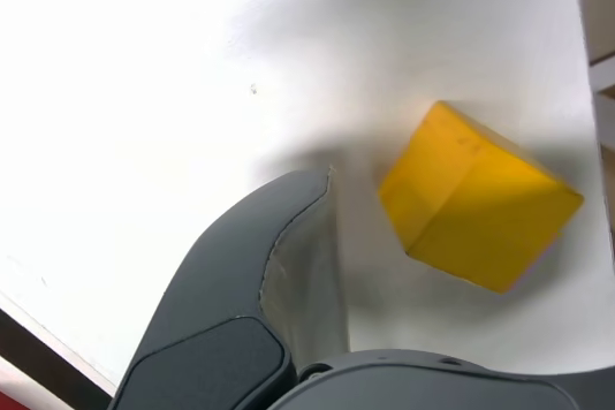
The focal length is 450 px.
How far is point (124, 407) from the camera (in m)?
0.064
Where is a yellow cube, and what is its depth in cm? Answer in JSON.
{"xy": [476, 211], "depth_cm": 12.9}
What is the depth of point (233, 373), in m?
0.067
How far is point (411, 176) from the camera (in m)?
0.148
